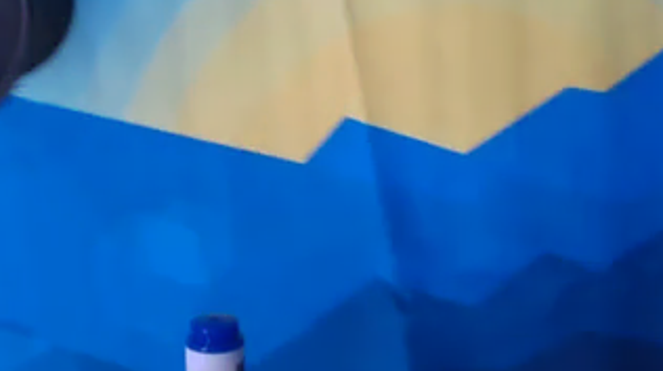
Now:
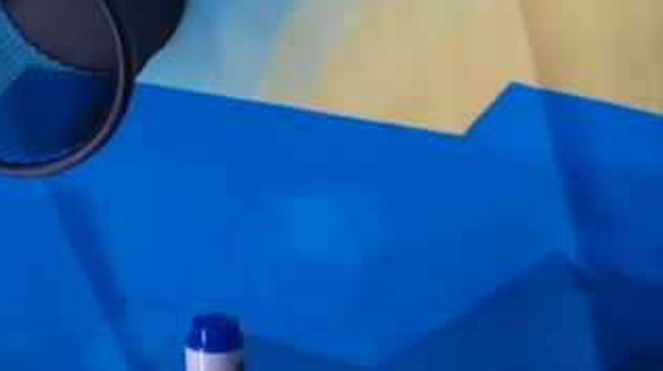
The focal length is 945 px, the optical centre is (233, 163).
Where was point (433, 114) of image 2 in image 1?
[278, 142]
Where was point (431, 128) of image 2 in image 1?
[276, 155]
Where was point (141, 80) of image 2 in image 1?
[19, 94]
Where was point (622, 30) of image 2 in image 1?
[433, 77]
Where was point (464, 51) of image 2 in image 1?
[307, 87]
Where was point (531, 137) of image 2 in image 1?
[358, 168]
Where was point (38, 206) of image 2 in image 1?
out of view
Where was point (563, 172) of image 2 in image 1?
[385, 202]
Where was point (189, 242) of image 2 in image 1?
[46, 259]
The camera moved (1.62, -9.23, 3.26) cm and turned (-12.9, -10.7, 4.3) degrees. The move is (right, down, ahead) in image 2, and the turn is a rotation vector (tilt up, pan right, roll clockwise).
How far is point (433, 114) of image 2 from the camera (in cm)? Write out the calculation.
In image 1: (278, 142)
Lens distortion: small
Without the rotation = (278, 142) rotated by (12.9, 10.7, -4.3) degrees = (453, -90)
Disparity in y = -90 − 114 = -204 px
Pixels from centre = -90 − 163 = -253 px
Depth = (focal length × move down − pixels from centre × move ahead) / disparity = (945 × (-9.23) − (-253) × 3.26) / (-204) = (-8722.35 − (-824.78)) / (-204) = -7897.57 / (-204) = 38.7 cm
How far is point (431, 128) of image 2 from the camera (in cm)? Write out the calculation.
In image 1: (276, 155)
Lens distortion: small
Without the rotation = (276, 155) rotated by (12.9, 10.7, -4.3) degrees = (452, -76)
Disparity in y = -76 − 128 = -204 px
Pixels from centre = -76 − 163 = -239 px
Depth = (focal length × move down − pixels from centre × move ahead) / disparity = (945 × (-9.23) − (-239) × 3.26) / (-204) = (-8722.35 − (-779.14)) / (-204) = -7943.21 / (-204) = 38.9 cm
